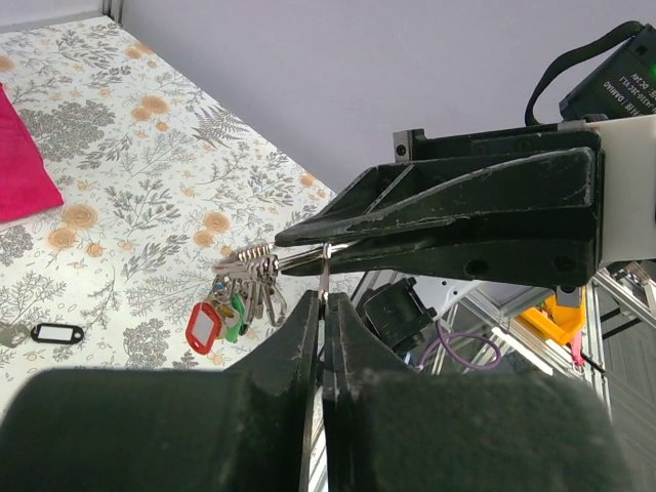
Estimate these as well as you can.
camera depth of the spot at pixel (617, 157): 150 millimeters
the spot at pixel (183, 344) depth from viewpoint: 490 millimeters
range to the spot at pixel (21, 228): 475 millimeters
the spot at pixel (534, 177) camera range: 149 millimeters
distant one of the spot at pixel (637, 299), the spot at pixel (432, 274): the spot at pixel (637, 299)
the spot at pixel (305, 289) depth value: 628 millimeters
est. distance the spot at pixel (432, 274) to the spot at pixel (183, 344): 404 millimeters
